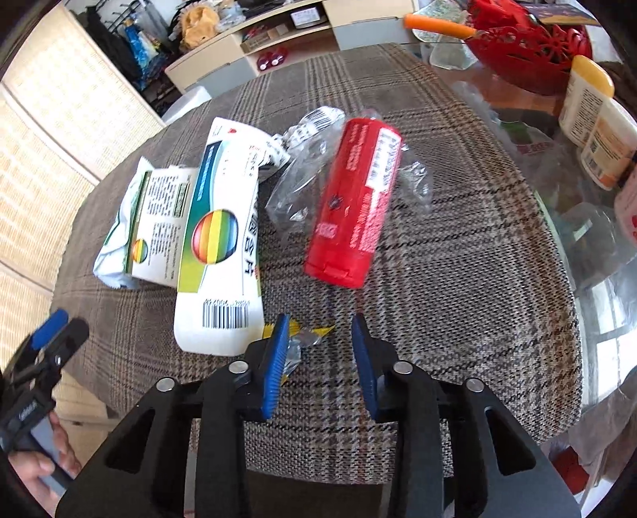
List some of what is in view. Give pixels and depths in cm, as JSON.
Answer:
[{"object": "white box", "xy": [221, 255], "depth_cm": 12.3}, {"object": "red tube", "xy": [352, 199], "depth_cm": 11.9}, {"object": "yellow wrapper", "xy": [297, 339], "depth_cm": 13.8}]

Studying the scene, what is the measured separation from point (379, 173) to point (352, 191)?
0.057ft

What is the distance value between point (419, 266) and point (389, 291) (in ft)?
0.076

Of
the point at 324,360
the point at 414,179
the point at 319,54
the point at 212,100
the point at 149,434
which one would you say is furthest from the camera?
the point at 319,54

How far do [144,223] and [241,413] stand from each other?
18.2 cm

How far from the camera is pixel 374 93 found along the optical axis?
219 millimetres

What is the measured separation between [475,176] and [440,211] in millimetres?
45

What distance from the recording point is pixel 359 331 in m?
0.101

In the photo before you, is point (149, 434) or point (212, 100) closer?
point (149, 434)

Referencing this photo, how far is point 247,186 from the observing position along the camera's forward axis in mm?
136

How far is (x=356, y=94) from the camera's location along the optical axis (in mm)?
227

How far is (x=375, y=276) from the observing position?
0.141 metres

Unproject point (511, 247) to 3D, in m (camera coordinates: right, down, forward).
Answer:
(0.121, -0.009, 0.118)

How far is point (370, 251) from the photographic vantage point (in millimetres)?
126

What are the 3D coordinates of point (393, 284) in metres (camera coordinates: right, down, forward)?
(0.043, 0.013, 0.136)

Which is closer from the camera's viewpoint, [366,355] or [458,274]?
[366,355]

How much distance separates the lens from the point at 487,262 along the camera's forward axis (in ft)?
0.397

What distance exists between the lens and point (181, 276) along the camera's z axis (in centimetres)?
12.4
